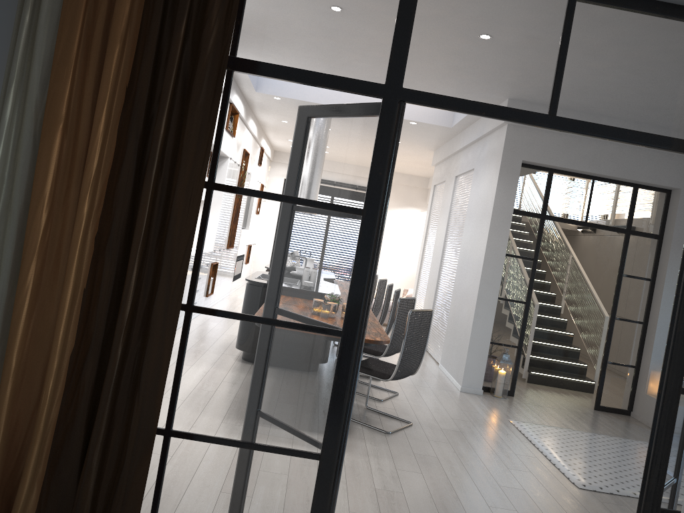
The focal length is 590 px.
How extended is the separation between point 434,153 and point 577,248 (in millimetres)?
4034

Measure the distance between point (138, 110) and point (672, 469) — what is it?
8.56ft

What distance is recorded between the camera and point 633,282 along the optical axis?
6.96 metres

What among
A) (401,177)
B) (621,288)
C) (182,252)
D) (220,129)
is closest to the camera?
(182,252)

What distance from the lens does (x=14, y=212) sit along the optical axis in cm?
212

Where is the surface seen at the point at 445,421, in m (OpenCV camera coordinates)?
(0.95, 1.65, 5.39)

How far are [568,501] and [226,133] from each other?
335 cm

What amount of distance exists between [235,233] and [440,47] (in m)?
1.15

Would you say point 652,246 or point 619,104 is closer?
point 619,104

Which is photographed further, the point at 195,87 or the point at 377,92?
the point at 377,92

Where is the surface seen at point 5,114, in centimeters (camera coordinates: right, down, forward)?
(-119, -45, 209)

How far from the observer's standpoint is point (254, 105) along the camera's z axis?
8.02 feet

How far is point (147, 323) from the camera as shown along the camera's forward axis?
6.89 ft

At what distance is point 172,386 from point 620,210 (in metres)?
6.08

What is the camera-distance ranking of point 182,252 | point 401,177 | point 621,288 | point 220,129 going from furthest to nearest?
point 401,177, point 621,288, point 220,129, point 182,252

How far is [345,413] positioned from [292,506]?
0.45 metres

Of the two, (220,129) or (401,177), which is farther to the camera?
(401,177)

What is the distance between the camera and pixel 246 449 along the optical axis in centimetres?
246

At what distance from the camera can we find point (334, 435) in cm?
246

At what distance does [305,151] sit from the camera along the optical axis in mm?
2453

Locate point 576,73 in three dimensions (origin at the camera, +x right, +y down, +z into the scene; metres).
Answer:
(0.98, -0.70, 2.49)

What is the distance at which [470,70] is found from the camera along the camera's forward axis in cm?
247

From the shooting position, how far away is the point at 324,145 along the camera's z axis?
8.06ft
